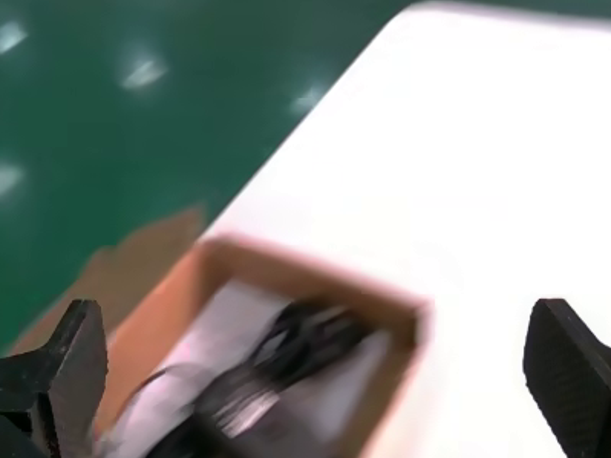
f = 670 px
Q: the camera and the spot at (470, 435) more than 230 millimetres apart? (yes/no)
A: Yes
Q: What is the depth value of the spot at (219, 327)? No need to be exact. Write numbers in words.
A: Five hundred twenty-five millimetres
Q: So how far away from us is the spot at (330, 232) in this picture? No need to be exact. Write numbers in words.
A: Five hundred ninety-two millimetres
